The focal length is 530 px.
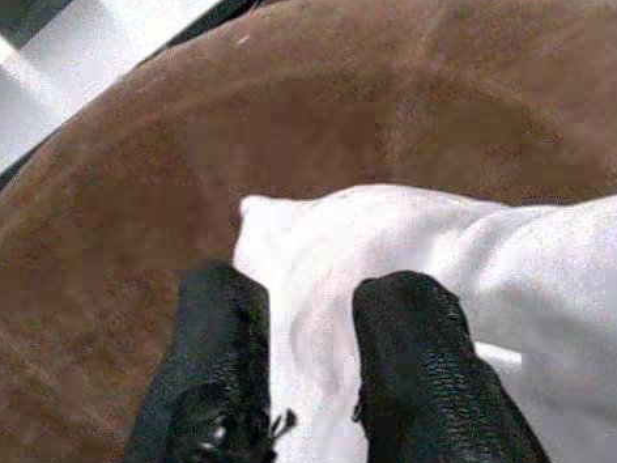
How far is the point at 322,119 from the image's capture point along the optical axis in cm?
31.9

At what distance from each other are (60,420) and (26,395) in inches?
1.58

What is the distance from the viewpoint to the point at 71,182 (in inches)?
17.26

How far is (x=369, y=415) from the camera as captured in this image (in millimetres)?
77

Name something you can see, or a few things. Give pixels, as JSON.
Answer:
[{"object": "pillow", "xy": [533, 301]}]

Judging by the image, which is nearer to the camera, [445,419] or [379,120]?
[445,419]

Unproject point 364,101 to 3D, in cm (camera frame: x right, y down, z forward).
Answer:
(3.1, -7.3, 30.3)

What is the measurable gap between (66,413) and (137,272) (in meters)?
0.18

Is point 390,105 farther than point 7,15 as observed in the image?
No

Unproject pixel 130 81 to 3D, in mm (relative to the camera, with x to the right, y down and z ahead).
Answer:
(-149, -125, 436)

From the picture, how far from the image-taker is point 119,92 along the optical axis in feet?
1.44

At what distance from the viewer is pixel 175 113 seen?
0.39m

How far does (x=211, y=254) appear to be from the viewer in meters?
0.39

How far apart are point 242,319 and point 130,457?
0.02 meters

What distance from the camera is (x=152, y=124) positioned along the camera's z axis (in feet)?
1.32

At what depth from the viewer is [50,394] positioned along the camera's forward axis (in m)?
0.48

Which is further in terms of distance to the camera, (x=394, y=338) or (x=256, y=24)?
(x=256, y=24)

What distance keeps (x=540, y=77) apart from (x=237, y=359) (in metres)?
0.23
